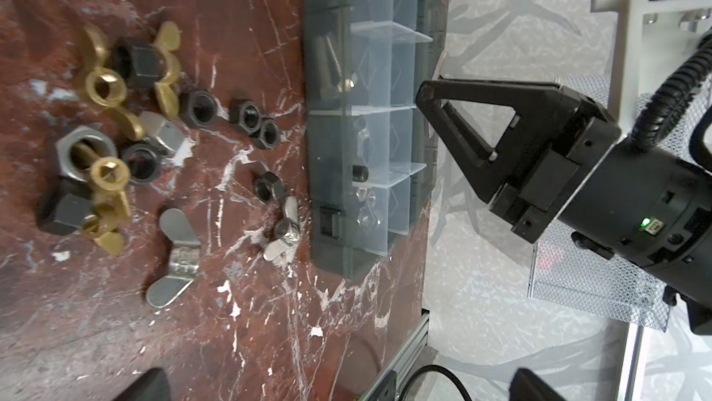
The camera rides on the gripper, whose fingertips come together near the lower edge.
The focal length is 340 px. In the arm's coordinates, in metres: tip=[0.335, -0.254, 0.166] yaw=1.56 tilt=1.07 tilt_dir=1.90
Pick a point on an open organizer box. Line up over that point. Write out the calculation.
Open organizer box: pixel (327, 106)
Where the gripper would land: (82, 277)
Offset right in the image ≈ 0.179 m
Offset up in the image ≈ 0.088 m
Image right, in the arm's axes = (cos(yaw), sin(yaw)) = (cos(1.56), sin(1.56)) = (0.011, 1.000)
Image up, in the arm's axes = (-sin(yaw), cos(yaw)) = (-1.000, 0.011)
Move = offset right × image right + offset up × image up = 0.179 × (0.011, 1.000) + 0.088 × (-1.000, 0.011) = (-0.086, 0.180) m
Target = tip + move = (0.335, -0.254) + (-0.086, 0.180) = (0.249, -0.074) m
Length of the move = √((-0.086)² + 0.180²) = 0.199 m
Already lined up (within 0.02 m)? 0.199 ≥ 0.02, so no
